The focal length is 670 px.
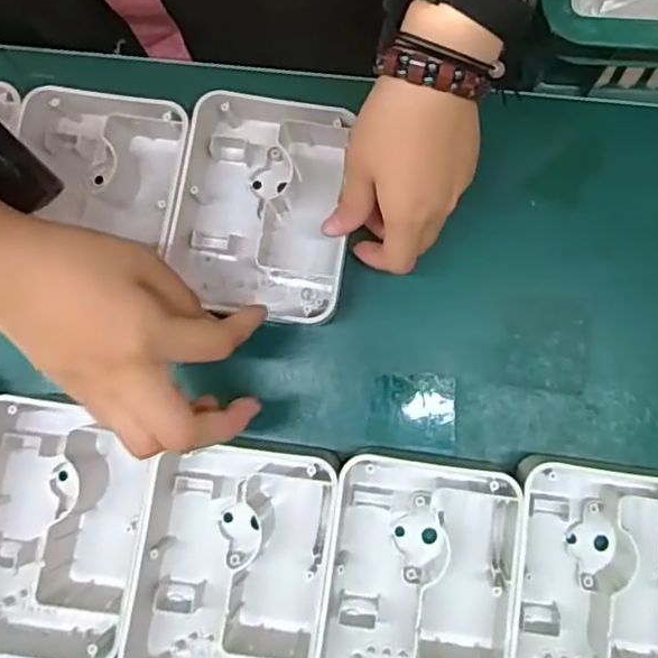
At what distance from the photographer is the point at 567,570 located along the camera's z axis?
38.8 centimetres

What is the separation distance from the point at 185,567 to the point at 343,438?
11.1cm

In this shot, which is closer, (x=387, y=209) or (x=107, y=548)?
(x=387, y=209)

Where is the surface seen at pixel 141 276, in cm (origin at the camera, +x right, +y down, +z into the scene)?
(-8.1, -2.5, 30.9)

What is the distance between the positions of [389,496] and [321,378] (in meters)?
0.08

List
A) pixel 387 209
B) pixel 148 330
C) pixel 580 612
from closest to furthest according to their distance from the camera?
pixel 148 330
pixel 387 209
pixel 580 612

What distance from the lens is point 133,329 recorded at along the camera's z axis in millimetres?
297

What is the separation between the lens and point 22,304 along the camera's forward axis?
28.7 centimetres

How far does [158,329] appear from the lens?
0.990 ft

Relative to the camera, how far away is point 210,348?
31.7 cm

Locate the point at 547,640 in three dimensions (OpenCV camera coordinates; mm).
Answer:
(123, 171, 389)

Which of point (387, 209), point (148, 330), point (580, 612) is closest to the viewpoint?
point (148, 330)

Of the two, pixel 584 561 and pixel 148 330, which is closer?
pixel 148 330

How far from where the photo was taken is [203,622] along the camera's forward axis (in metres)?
0.41

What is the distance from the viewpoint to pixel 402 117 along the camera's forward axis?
1.029 ft

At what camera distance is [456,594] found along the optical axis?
394 mm

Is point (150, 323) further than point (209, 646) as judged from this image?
No

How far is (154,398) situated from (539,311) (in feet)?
0.76

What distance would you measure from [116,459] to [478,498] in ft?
0.69

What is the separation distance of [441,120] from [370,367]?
16.3 cm

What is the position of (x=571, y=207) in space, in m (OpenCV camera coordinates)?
(0.154, -0.077, 0.409)

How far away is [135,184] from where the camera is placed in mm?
429

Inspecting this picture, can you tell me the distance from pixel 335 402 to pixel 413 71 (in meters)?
0.20
